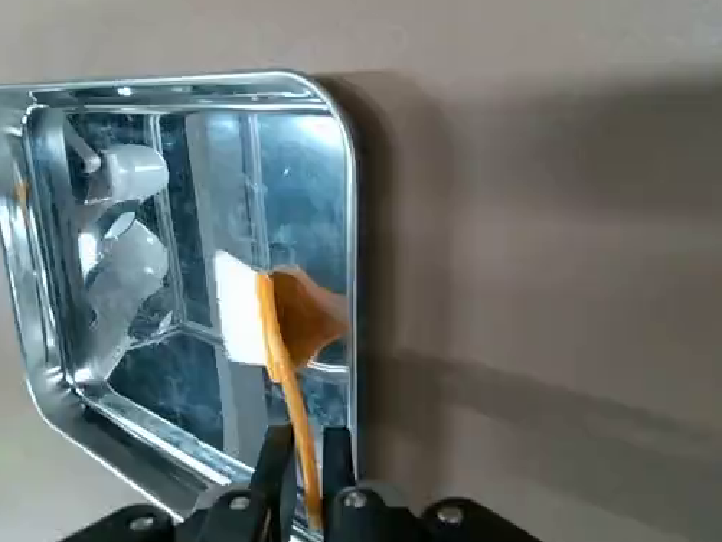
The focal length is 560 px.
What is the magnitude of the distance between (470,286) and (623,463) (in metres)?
0.063

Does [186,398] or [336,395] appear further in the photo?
[186,398]

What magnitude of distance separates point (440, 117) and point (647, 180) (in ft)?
0.191

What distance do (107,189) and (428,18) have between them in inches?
7.75

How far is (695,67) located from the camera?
12.3cm

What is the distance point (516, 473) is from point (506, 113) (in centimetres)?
11.0

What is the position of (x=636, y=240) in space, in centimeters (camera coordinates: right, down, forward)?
(6.8, -0.8, 13.9)

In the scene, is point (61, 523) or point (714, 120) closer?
point (714, 120)

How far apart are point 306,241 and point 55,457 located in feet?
1.135

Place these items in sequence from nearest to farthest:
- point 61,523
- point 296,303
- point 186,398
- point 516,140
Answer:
point 516,140
point 296,303
point 186,398
point 61,523

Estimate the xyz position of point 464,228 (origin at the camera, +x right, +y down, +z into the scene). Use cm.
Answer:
(3.1, -1.3, 16.7)

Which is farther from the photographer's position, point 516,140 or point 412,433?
point 412,433

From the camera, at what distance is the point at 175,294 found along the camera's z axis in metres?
0.268

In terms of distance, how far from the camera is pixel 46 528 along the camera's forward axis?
476 millimetres

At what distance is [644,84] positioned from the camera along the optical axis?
129mm

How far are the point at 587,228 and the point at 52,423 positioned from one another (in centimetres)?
33.5

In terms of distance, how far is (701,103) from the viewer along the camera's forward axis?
0.406 ft

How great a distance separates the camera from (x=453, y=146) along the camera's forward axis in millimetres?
162

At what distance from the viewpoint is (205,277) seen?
0.813 ft

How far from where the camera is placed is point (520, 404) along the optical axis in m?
0.170

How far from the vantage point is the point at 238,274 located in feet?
0.736

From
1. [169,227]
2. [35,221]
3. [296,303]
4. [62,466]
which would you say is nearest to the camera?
[296,303]

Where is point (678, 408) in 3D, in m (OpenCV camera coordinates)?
(0.080, 0.035, 0.143)
